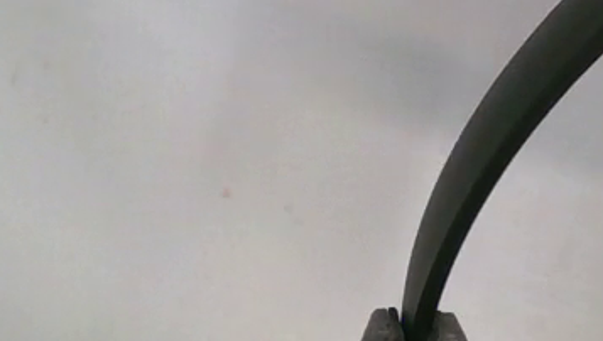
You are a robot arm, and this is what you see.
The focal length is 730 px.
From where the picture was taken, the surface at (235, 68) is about 213 mm away.
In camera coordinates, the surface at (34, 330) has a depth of 219 mm.
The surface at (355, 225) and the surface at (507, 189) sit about 53 mm from each other.
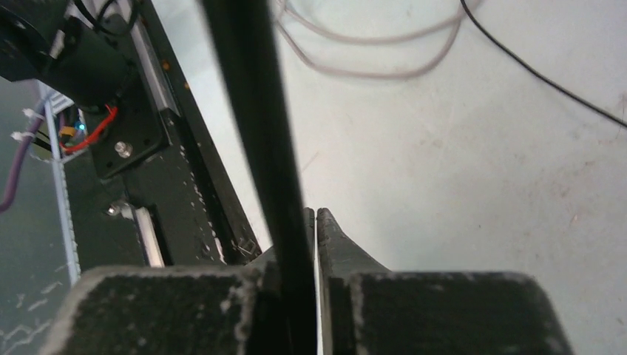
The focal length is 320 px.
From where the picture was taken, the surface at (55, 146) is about 321 mm away.
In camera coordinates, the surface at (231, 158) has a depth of 268 mm.
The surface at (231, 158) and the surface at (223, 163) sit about 8 mm from each other.
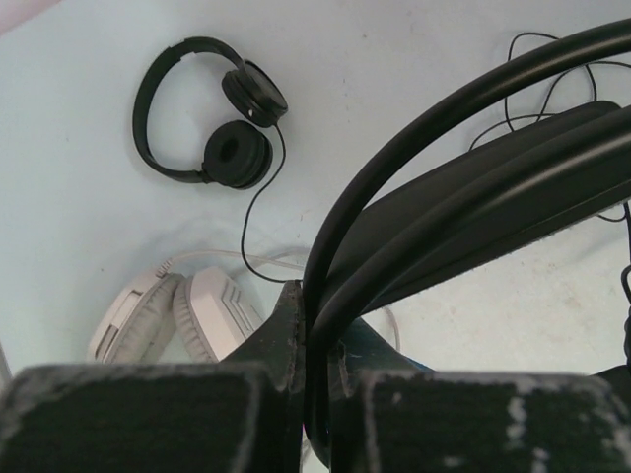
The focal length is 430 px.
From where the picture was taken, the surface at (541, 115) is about 423 mm away.
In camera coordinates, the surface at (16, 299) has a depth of 487 mm.
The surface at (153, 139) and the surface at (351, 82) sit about 234 mm from each other.
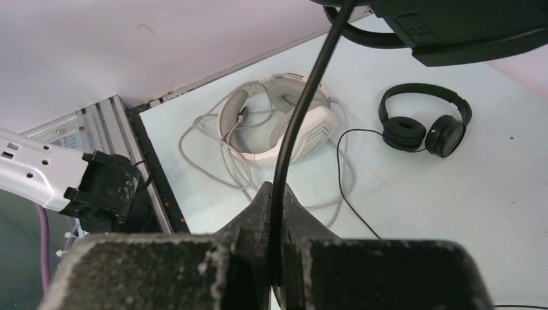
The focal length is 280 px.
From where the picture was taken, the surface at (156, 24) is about 546 mm away.
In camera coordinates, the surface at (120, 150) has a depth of 527 mm.
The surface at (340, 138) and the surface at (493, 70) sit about 392 mm from each other.
